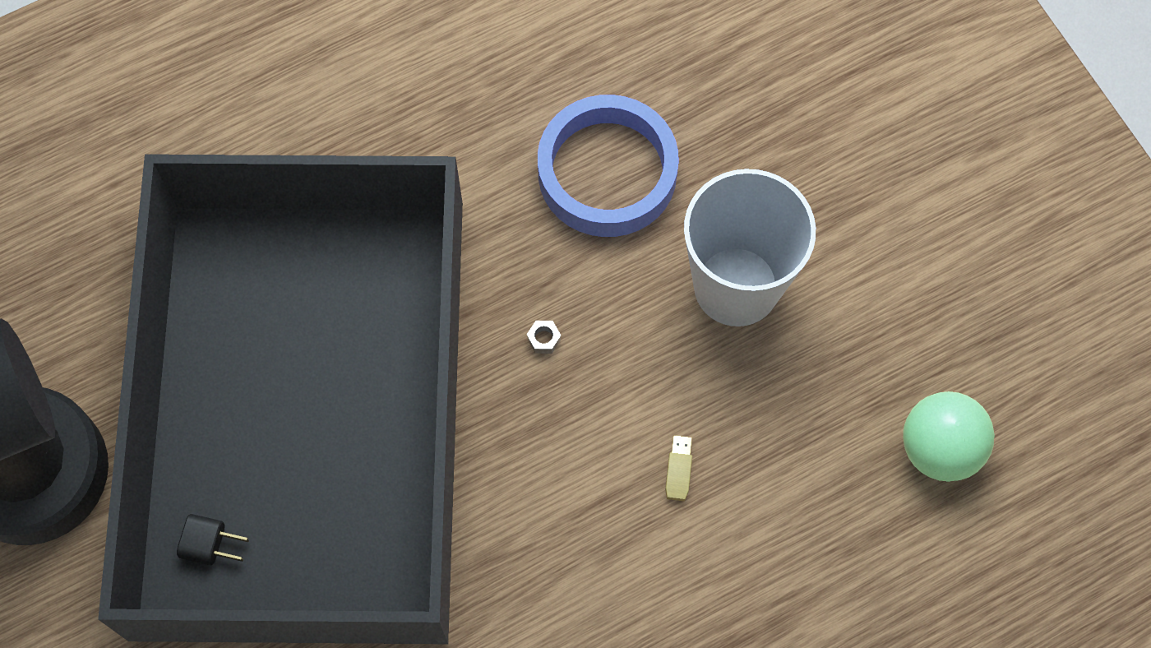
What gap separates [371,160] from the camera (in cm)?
113.8

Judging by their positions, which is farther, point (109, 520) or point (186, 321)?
point (186, 321)

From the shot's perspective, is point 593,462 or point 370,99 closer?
point 593,462

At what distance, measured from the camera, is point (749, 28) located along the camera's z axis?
1.255 meters

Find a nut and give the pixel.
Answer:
[543,327]

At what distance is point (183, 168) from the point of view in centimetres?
114.5

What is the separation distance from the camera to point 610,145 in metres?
1.224

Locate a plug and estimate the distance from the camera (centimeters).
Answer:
(679, 469), 113.8 centimeters

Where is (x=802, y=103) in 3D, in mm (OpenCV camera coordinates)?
(158, -154, 1235)

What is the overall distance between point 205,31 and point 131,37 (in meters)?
0.053

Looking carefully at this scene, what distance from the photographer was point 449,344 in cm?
109.6

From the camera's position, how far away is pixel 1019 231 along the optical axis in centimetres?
120.2

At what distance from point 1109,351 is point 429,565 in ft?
1.537

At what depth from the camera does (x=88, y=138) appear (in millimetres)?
1226

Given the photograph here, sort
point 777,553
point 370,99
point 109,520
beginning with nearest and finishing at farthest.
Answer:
1. point 109,520
2. point 777,553
3. point 370,99

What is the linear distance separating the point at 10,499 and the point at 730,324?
0.472 meters

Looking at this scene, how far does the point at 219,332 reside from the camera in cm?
117.5

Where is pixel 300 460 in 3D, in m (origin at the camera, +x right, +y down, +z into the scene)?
(-0.178, 0.088, 1.145)

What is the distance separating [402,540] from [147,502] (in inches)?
6.46
